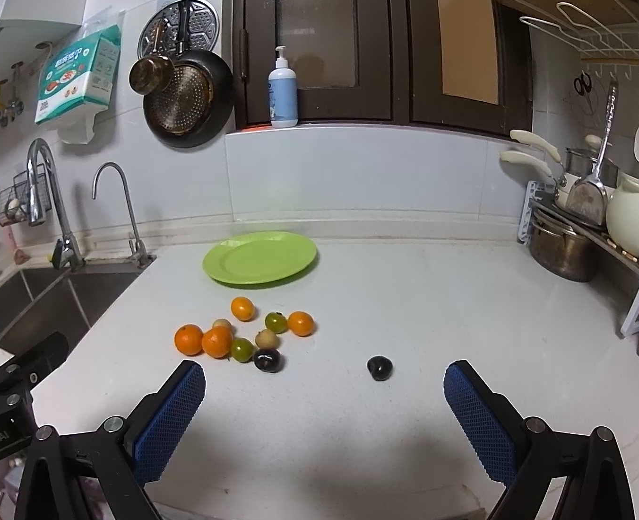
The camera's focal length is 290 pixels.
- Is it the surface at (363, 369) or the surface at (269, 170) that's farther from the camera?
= surface at (269, 170)
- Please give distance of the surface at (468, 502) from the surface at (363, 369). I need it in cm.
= 19
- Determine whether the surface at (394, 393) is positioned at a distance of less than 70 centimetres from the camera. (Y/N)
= Y
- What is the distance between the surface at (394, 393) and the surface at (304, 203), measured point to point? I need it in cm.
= 46
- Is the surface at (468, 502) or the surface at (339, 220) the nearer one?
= surface at (468, 502)
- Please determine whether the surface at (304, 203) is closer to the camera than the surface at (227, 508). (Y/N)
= N
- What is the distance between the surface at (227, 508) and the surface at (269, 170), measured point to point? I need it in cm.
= 59
